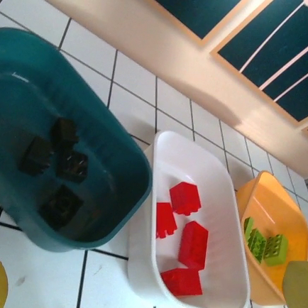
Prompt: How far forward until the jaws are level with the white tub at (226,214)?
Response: It's 0.288 m.

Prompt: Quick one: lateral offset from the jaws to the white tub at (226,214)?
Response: Best guess: 0.130 m right.

